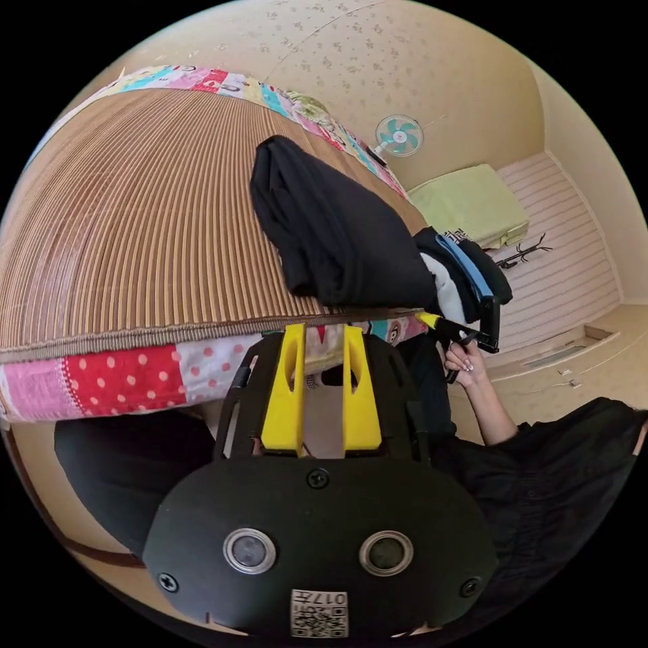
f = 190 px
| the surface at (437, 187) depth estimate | 151.0 cm. |
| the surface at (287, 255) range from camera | 20.6 cm. |
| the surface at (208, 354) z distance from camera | 14.7 cm. |
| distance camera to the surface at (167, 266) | 13.2 cm. |
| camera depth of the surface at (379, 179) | 81.3 cm. |
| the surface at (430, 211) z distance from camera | 163.0 cm. |
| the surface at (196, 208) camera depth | 15.9 cm. |
